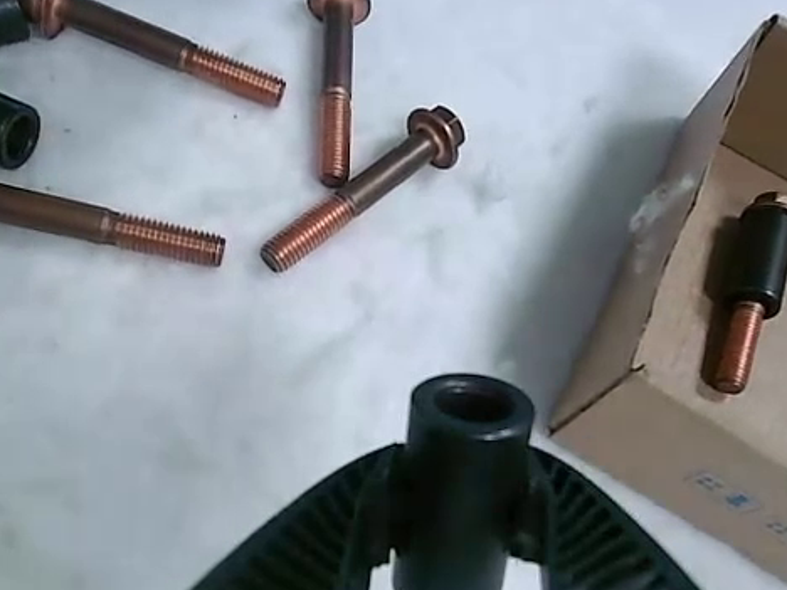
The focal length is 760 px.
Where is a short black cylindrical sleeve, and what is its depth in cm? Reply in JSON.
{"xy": [461, 503], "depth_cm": 11.7}
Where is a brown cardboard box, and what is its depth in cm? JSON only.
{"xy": [641, 352], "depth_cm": 17.7}
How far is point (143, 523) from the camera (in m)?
0.175
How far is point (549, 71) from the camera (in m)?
0.275
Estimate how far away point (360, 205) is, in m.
0.218
